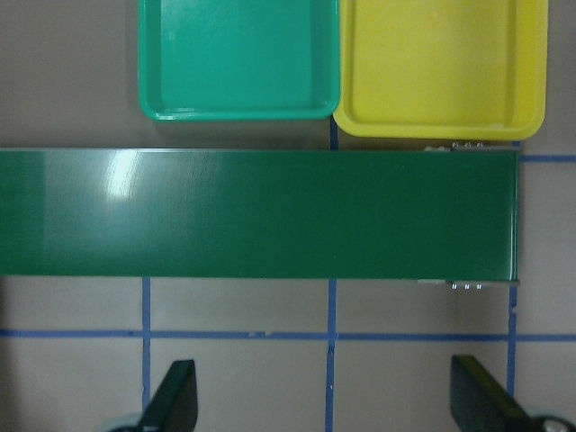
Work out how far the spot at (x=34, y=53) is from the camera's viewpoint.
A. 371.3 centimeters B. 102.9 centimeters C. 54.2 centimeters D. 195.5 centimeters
C. 54.2 centimeters
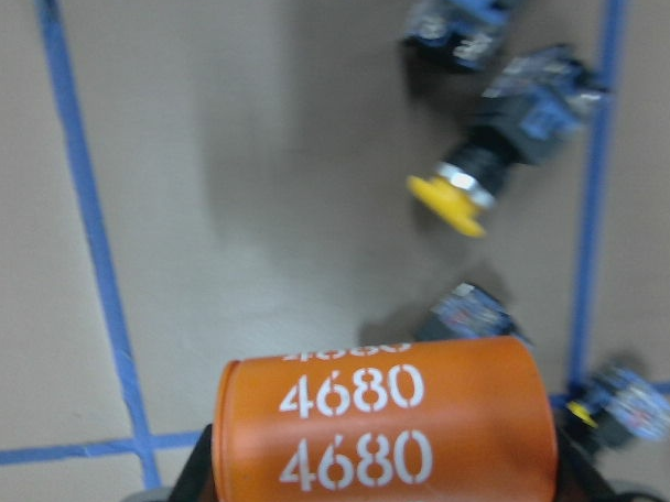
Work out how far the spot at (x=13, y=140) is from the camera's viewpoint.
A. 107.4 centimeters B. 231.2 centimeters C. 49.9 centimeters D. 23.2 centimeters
D. 23.2 centimeters
